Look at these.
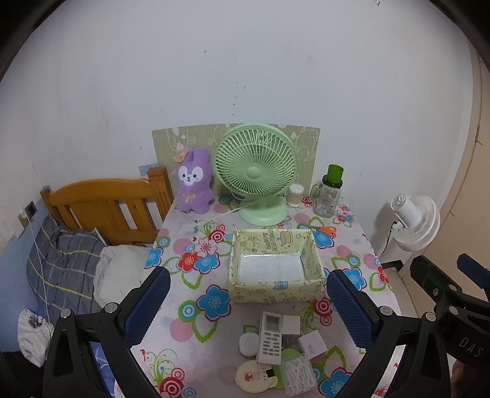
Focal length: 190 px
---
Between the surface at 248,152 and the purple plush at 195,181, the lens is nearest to the surface at 248,152.
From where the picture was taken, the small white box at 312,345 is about 0.297 meters away.
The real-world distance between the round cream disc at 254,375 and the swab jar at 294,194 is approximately 0.571 meters.
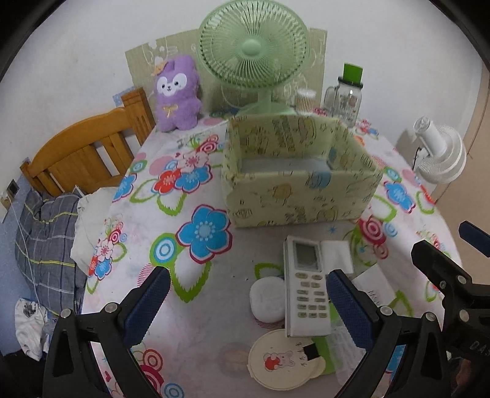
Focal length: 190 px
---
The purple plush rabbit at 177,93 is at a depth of 0.390 meters.
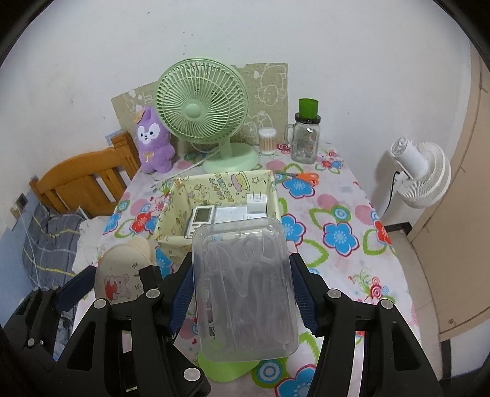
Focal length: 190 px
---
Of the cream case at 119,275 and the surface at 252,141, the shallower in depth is the cream case at 119,275.
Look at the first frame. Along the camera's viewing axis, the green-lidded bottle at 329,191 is 0.579 meters out.
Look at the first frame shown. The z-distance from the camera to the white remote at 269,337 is 0.313 meters.
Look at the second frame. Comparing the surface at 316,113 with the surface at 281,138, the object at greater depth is the surface at 316,113.
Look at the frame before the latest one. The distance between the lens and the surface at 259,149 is 0.322 meters.
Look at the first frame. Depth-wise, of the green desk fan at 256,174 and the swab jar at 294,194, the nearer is the green desk fan.
